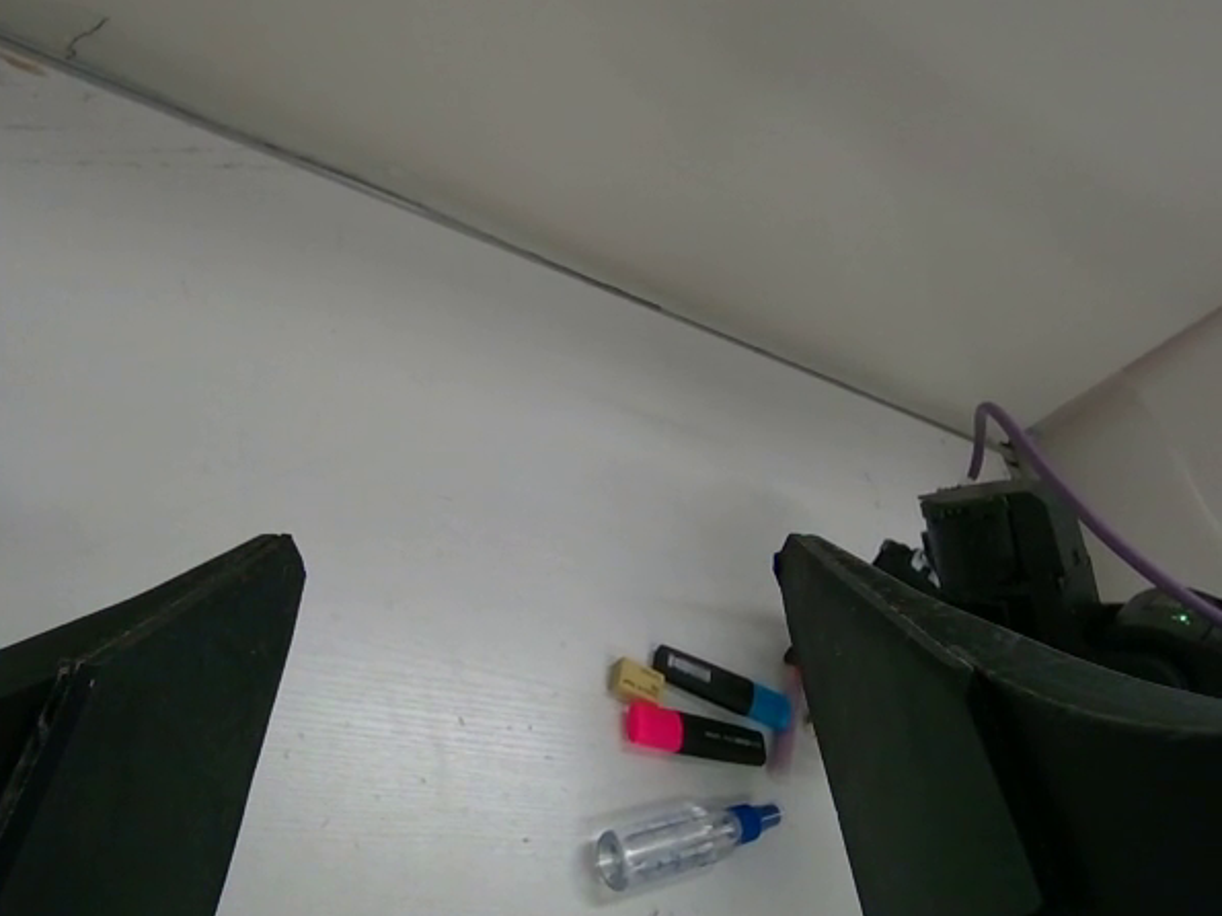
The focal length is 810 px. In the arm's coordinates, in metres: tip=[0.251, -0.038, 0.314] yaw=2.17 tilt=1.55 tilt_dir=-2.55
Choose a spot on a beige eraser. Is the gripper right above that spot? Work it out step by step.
Beige eraser: at (635, 682)
Where the gripper would land: (242, 866)
Error right in the image ≈ 0.214 m
Error up in the image ≈ 0.125 m
Image right, in the arm's axes = (cos(yaw), sin(yaw)) = (cos(2.17), sin(2.17)) = (-0.564, 0.826)
Image up, in the arm's axes = (-sin(yaw), cos(yaw)) = (-0.826, -0.564)
Move = error right · image right + error up · image up = 0.214 · (-0.564, 0.826) + 0.125 · (-0.826, -0.564) = (-0.224, 0.106) m
New position = tip + move = (0.251, -0.038) + (-0.224, 0.106) = (0.027, 0.068) m
Distance to move = √((-0.224)² + 0.106²) = 0.248 m
Lined up (within 0.02 m)? 0.248 ≥ 0.02, so no
